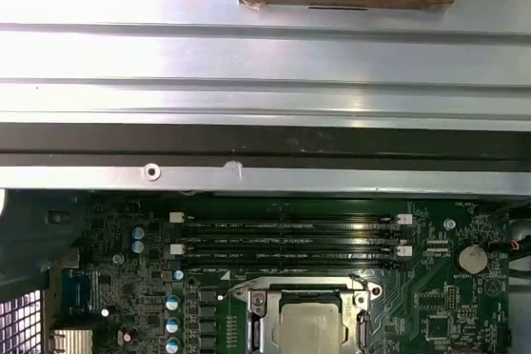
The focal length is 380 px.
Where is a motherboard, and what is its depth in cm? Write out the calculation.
Pixel: (372, 302)
Edge pixels: (62, 299), (507, 328)
Size in the image = √((507 - 62)² + (328 - 299)²) = 446 px
True size ≈ 30.2 cm
Distance = focal length · true size / size in the image = 380 · 30.2 / 446 = 25.7 cm
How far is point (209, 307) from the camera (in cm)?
25.0
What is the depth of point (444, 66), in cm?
28.1
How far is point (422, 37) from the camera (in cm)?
28.1
